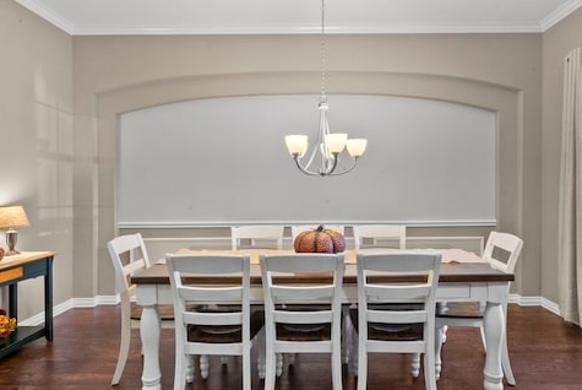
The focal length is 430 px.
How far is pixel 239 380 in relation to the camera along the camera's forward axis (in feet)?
9.65

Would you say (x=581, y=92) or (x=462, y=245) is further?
(x=462, y=245)

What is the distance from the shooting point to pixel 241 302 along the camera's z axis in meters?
2.35

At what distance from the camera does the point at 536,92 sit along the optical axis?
4.36 meters

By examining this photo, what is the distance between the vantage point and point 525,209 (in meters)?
4.43

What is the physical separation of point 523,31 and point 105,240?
4981 mm

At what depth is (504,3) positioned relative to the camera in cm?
383

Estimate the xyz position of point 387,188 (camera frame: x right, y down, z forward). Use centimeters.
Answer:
(107, -8, 469)

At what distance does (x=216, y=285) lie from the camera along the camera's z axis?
2476 mm

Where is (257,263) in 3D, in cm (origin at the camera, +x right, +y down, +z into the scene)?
(-21, 45, 291)

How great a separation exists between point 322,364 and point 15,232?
8.71 feet

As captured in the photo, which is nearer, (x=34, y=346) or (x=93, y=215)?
(x=34, y=346)

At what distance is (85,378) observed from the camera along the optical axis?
3.05m

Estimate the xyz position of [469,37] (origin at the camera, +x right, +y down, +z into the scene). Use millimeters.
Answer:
(1896, -1667, 4412)

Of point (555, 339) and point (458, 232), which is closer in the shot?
point (555, 339)

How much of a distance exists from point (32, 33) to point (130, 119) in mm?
1179

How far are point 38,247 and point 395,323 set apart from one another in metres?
3.52

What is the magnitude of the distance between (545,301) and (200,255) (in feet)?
12.4

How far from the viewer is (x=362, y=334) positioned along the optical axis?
238 cm

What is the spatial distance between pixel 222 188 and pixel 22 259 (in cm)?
193

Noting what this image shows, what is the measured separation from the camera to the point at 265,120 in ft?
15.6
